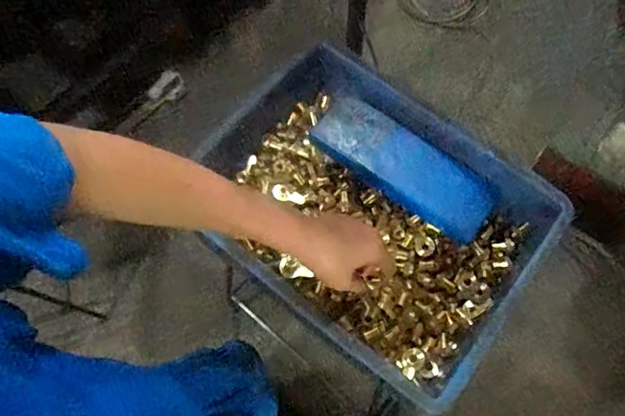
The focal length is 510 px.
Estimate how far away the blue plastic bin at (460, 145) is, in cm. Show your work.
Edges: (205, 139), (498, 335)
Actual size ≈ 44.6 cm
Apparent size = √((498 − 205)² + (335 − 139)²) = 353 px
Distance = focal length × actual size ÷ apparent size = 510 × 44.6 ÷ 353 = 64.4 cm
